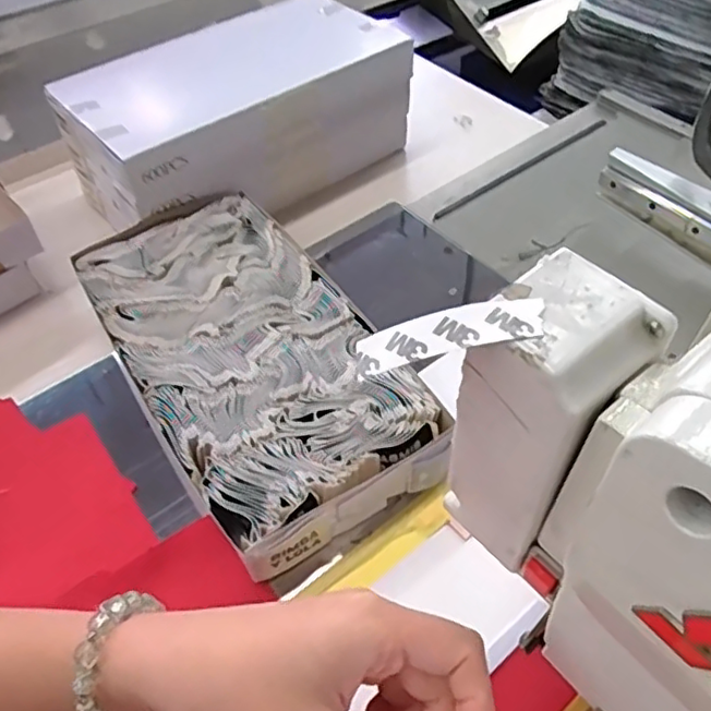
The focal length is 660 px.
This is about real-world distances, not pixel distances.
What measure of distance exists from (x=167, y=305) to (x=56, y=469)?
0.463 ft

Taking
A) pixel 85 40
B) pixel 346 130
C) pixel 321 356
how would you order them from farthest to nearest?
pixel 85 40, pixel 346 130, pixel 321 356

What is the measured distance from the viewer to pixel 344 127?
64.7 cm

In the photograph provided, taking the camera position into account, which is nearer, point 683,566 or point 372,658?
point 683,566

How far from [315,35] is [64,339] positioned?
37.8 cm

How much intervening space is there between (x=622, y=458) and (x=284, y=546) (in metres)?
0.248

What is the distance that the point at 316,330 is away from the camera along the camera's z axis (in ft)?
1.576

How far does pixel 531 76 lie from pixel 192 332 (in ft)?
3.279

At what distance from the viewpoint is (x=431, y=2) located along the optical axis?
50.18 inches

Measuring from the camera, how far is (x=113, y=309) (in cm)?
50.1

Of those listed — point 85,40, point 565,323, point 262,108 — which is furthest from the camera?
point 85,40

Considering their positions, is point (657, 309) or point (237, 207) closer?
point (657, 309)

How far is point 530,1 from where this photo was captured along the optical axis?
4.327 ft

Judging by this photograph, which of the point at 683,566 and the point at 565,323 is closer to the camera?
the point at 683,566

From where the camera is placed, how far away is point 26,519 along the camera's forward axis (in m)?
0.423

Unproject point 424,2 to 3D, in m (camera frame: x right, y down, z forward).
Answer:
(0.135, -0.686, 1.275)

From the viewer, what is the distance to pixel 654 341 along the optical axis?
19.9 centimetres

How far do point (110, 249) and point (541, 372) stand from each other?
45.2 centimetres

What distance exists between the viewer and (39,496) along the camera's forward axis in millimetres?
433

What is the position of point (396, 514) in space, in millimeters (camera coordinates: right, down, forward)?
(26, 102, 423)

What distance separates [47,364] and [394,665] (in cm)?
41.5

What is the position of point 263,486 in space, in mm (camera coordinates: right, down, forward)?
(-56, 80, 400)

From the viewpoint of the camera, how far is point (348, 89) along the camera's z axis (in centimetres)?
61.8
